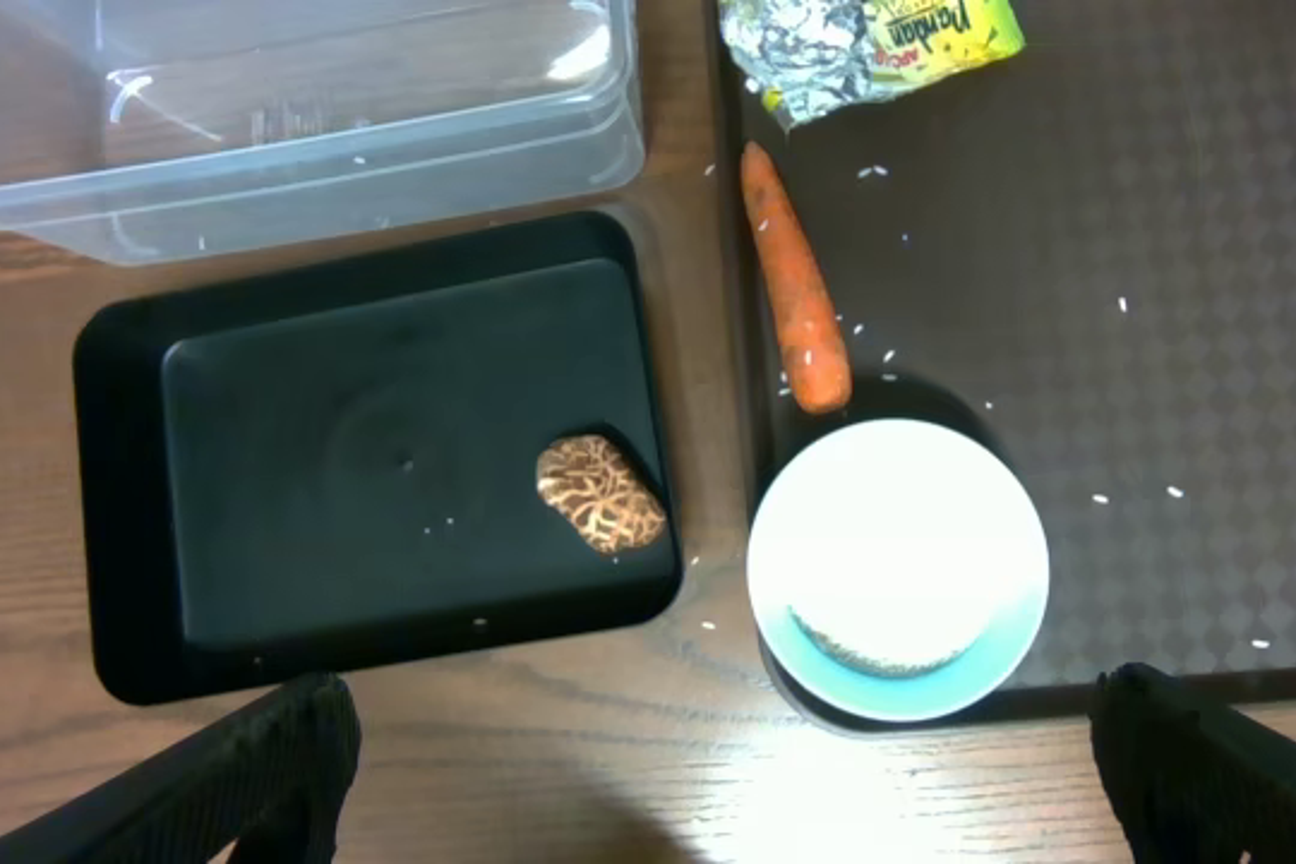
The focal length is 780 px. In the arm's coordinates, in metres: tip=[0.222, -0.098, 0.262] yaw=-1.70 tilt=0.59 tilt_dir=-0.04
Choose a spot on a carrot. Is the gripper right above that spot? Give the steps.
Carrot: pixel (812, 349)
Spot straight below the gripper: (753, 587)
Offset right in the image ≈ 0.025 m
Offset up in the image ≈ 0.102 m
Image right, in the arm's axes = (cos(yaw), sin(yaw)) = (cos(-1.70), sin(-1.70)) = (-0.129, -0.992)
Image up, in the arm's axes = (-sin(yaw), cos(yaw)) = (0.992, -0.129)
Move = offset right * image right + offset up * image up = 0.025 * (-0.129, -0.992) + 0.102 * (0.992, -0.129) = (0.098, -0.038) m
Goal = tip + move = (0.222, -0.098) + (0.098, -0.038) = (0.320, -0.136) m
Distance to move = sqrt(0.098^2 + (-0.038)^2) = 0.105 m
Lined up (within 0.02 m)? 0.105 >= 0.02, so no
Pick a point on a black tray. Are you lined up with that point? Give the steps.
Black tray: pixel (322, 406)
Spot straight below the gripper: (753, 587)
Offset right in the image ≈ -0.217 m
Offset up in the image ≈ 0.082 m
Image right, in the arm's axes = (cos(yaw), sin(yaw)) = (cos(-1.70), sin(-1.70)) = (-0.129, -0.992)
Image up, in the arm's axes = (-sin(yaw), cos(yaw)) = (0.992, -0.129)
Move = offset right * image right + offset up * image up = -0.217 * (-0.129, -0.992) + 0.082 * (0.992, -0.129) = (0.109, 0.205) m
Goal = tip + move = (0.222, -0.098) + (0.109, 0.205) = (0.331, 0.107) m
Distance to move = sqrt(0.109^2 + 0.205^2) = 0.232 m
Lined up (within 0.02 m)? 0.232 >= 0.02, so no
